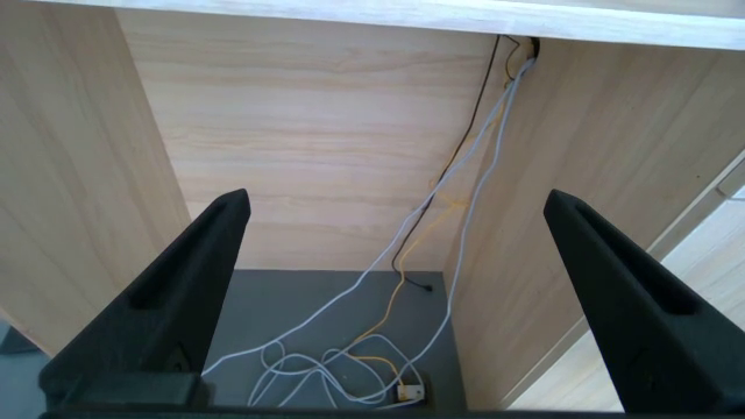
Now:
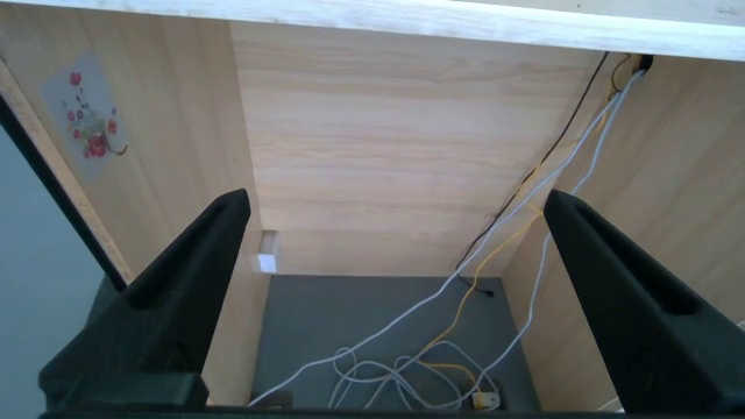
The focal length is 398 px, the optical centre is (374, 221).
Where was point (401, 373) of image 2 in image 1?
[327, 365]
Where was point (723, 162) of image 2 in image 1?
[583, 146]
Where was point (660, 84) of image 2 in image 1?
[545, 72]
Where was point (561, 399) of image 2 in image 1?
[480, 392]
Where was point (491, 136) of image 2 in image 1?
[401, 127]
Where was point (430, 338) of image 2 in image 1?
[361, 330]
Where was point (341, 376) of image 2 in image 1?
[266, 368]
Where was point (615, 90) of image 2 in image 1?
[509, 78]
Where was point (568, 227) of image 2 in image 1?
on the gripper
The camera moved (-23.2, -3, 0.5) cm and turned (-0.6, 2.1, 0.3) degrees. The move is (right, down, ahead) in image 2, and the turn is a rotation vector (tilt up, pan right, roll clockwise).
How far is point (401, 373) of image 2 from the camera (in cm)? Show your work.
Match in image 1: (327, 365)
Lens distortion: small
Without the rotation = (327, 365) rotated by (0.6, -2.1, -0.3) degrees = (313, 361)
Shift in x = 313 - 401 = -88 px
Pixels from centre = 313 - 374 = -61 px
Depth = (focal length * move right - pixels from centre * move ahead) / shift = (398 * (-23.2) - (-61) * 0.5) / (-88) = (-9233.6 - (-30.5)) / (-88) = -9203.1 / (-88) = 104.6 cm
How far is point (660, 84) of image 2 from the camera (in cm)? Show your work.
Match in image 1: (545, 72)
Lens distortion: small
Without the rotation = (545, 72) rotated by (0.6, -2.1, -0.3) degrees = (528, 69)
Shift in x = 528 - 660 = -132 px
Pixels from centre = 528 - 374 = 154 px
Depth = (focal length * move right - pixels from centre * move ahead) / shift = (398 * (-23.2) - 154 * 0.5) / (-132) = (-9233.6 - 77) / (-132) = -9310.6 / (-132) = 70.5 cm
